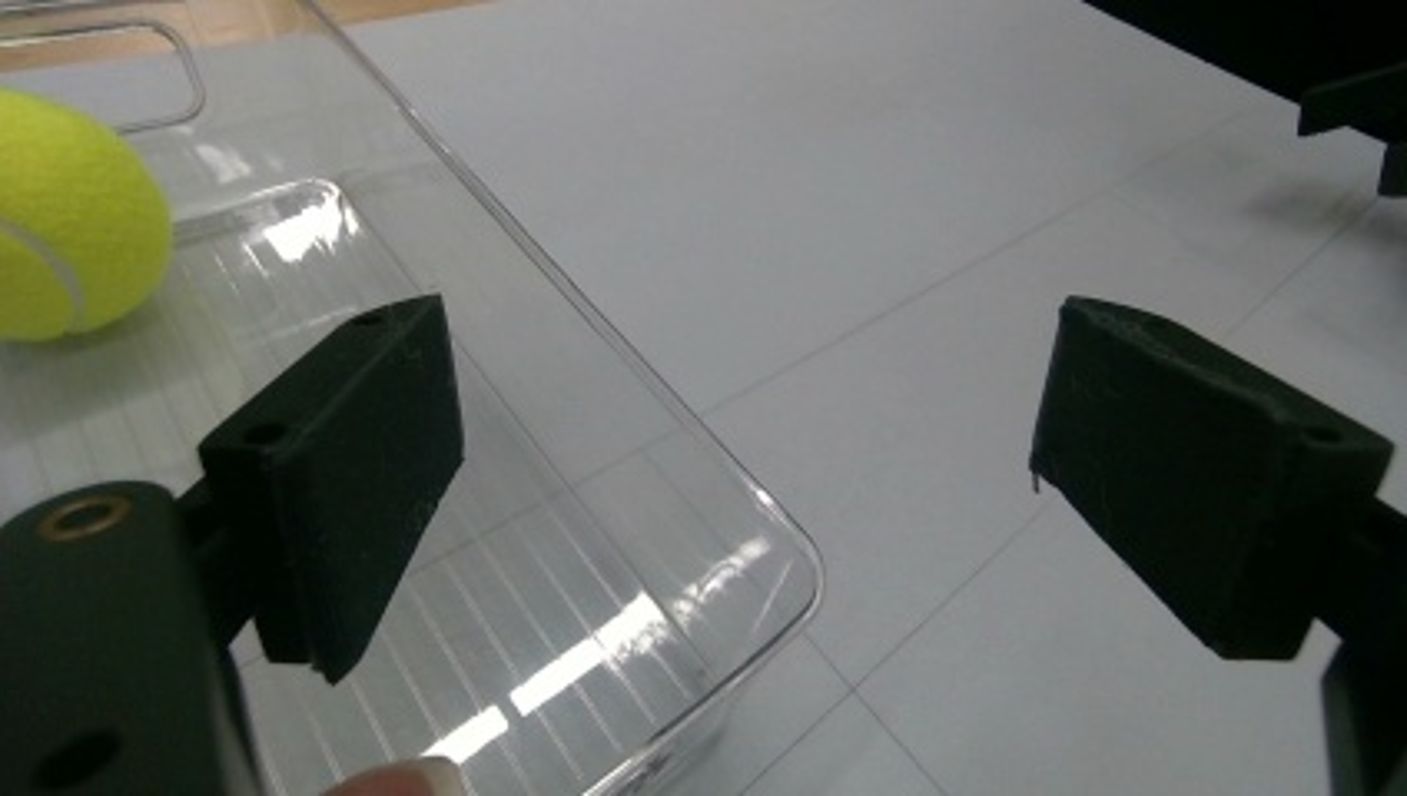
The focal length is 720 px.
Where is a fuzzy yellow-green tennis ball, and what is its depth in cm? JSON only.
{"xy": [84, 217], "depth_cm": 18.7}
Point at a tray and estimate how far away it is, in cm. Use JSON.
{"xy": [612, 585], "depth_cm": 19.0}
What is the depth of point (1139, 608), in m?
0.214
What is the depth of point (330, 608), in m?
0.072
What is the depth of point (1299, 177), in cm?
43.2
